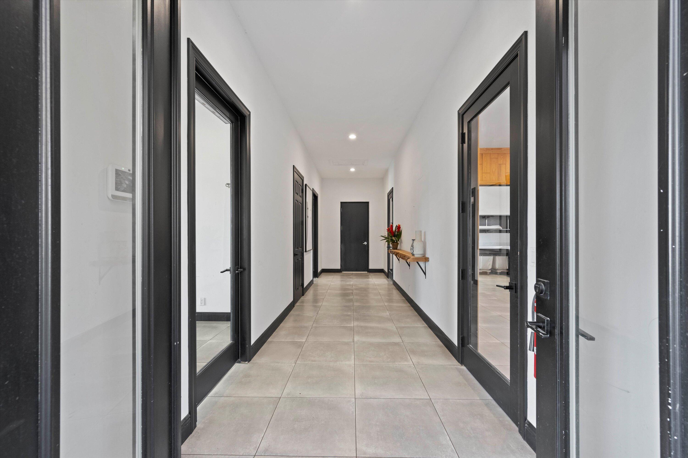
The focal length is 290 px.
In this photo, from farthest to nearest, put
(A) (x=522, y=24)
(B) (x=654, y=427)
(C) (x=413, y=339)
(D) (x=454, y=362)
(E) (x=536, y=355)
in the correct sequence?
(C) (x=413, y=339) > (D) (x=454, y=362) > (A) (x=522, y=24) > (E) (x=536, y=355) > (B) (x=654, y=427)

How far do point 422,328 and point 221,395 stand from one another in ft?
7.67

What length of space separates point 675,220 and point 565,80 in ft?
1.80

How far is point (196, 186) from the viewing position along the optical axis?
78.9 inches

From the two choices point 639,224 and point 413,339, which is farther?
point 413,339

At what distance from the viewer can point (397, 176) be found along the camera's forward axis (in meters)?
6.02

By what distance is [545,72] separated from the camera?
3.23 feet

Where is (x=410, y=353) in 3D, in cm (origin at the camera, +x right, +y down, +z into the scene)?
(64, 120, 278)

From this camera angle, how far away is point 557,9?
0.90m

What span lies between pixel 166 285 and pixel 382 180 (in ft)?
26.7

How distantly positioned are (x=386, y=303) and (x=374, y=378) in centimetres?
265

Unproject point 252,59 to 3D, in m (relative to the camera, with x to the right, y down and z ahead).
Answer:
(-0.85, -1.58, 2.68)

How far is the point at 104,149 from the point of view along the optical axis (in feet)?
2.90

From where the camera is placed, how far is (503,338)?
1971 mm

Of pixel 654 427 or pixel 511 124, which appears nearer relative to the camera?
pixel 654 427

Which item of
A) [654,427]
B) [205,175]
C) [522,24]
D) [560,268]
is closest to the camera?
[654,427]

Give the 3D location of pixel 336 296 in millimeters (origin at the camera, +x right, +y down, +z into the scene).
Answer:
(-149, 1268, 5426)

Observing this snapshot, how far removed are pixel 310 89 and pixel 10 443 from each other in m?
3.64

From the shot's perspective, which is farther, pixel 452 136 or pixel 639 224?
pixel 452 136

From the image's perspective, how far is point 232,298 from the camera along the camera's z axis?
8.11ft

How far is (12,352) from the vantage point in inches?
23.2

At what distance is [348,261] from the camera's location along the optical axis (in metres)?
8.84

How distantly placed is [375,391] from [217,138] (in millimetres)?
2259
